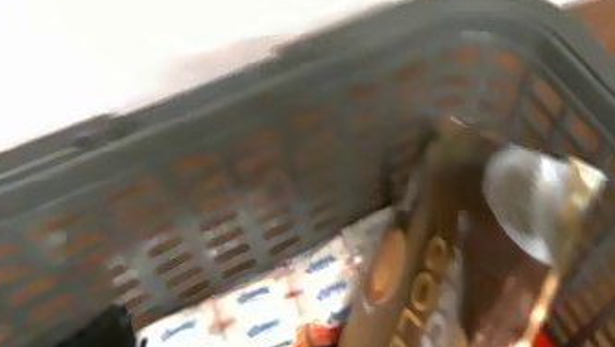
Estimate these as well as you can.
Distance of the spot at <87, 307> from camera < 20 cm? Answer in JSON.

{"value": false}

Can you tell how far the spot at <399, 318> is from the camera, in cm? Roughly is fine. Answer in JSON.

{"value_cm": 33}

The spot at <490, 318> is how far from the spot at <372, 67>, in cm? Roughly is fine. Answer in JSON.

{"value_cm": 16}

